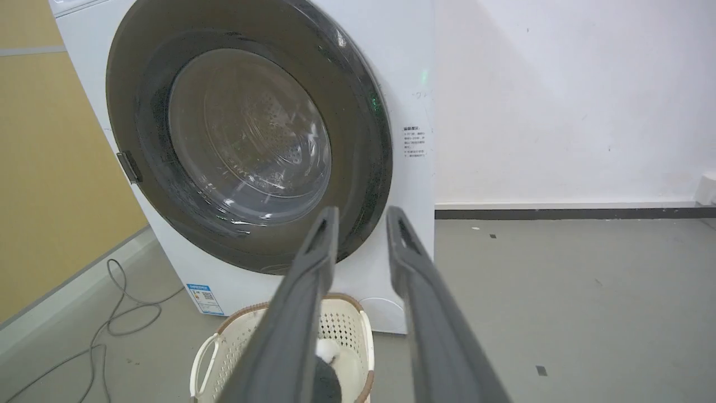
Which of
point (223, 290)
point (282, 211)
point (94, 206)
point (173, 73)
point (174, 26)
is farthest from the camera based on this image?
point (94, 206)

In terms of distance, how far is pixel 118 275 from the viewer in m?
0.996

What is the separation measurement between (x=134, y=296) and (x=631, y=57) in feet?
5.436

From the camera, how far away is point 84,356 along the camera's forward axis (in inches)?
27.10

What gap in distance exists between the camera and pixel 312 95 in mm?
373

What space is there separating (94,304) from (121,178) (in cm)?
46.1

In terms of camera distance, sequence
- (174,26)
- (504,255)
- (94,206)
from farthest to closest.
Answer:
1. (94,206)
2. (504,255)
3. (174,26)

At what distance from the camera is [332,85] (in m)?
0.349

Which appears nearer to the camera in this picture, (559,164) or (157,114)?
(157,114)

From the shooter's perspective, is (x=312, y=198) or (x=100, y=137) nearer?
(x=312, y=198)

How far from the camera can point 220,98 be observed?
18.15 inches

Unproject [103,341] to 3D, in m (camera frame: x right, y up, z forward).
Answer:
(-0.718, -0.402, 0.733)

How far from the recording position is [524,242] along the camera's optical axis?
2.893 feet

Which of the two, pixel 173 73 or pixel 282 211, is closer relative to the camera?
pixel 173 73

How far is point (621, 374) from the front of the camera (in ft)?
1.656

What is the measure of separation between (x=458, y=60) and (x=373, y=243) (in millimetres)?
621

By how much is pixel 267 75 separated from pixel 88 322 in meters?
0.983

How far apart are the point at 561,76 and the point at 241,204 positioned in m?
0.915

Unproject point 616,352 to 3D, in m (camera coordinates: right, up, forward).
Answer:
(0.541, -0.322, 0.544)

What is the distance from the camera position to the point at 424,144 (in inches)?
15.70

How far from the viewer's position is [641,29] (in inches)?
26.40

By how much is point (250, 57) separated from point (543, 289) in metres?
0.846

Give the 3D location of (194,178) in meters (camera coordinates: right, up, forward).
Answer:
(-0.321, 0.040, 0.533)
